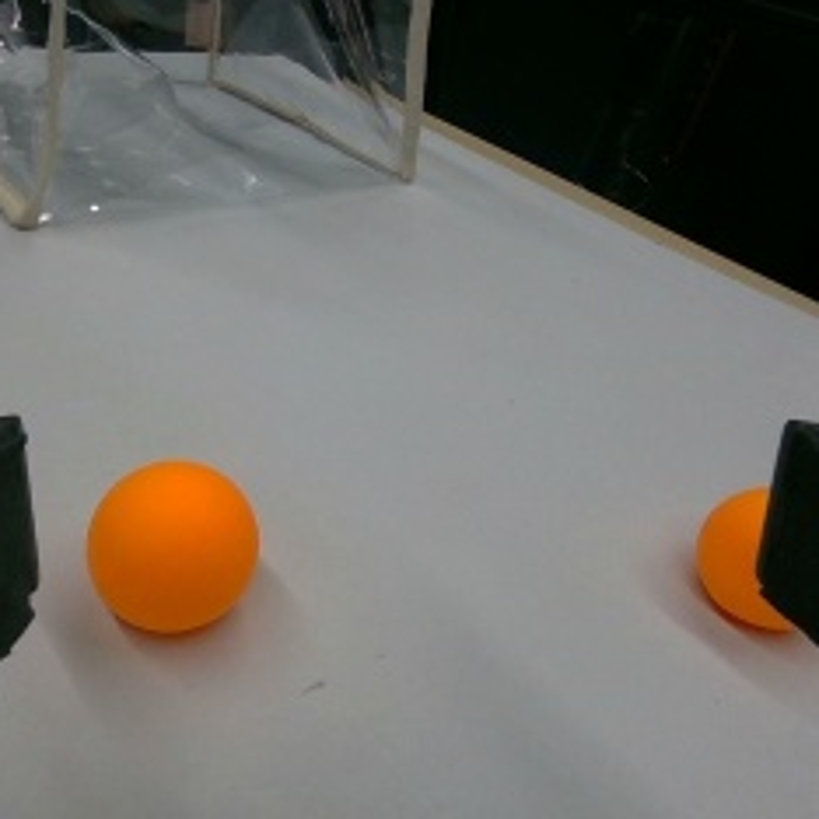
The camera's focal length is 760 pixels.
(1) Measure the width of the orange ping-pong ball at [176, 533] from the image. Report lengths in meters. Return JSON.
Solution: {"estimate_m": 0.038}
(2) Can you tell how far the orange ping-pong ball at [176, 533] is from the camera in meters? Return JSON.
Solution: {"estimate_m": 0.166}
